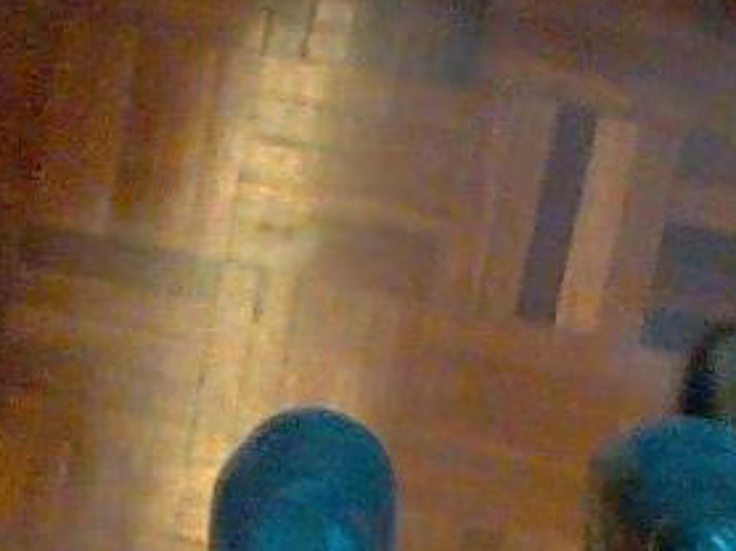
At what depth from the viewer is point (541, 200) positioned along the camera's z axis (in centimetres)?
61.1

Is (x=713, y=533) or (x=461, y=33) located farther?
(x=461, y=33)

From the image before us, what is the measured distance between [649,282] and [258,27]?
267mm

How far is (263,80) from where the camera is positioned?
2.072 feet

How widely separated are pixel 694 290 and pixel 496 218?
0.120 meters

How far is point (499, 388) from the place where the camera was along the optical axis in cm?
61.3

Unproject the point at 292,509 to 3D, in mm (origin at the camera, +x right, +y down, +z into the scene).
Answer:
(-5, 17, 75)

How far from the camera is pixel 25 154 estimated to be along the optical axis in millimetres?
650

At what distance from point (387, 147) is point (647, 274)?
0.541 feet

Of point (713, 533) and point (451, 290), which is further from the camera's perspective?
point (451, 290)

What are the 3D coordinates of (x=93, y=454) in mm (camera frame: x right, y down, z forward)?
(-166, 109, 645)

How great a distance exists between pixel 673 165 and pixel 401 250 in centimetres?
16.1

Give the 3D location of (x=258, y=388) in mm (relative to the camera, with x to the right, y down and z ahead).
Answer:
(-64, 67, 631)

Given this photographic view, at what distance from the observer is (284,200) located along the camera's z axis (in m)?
0.630

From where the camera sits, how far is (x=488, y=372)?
614mm

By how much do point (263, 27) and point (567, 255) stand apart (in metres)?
0.217

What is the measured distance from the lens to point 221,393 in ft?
2.081

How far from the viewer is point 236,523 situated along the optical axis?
0.253 ft

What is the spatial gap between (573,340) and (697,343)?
7.1 cm

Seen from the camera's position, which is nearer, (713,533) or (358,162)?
(713,533)

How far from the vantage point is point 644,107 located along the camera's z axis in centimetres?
60.5
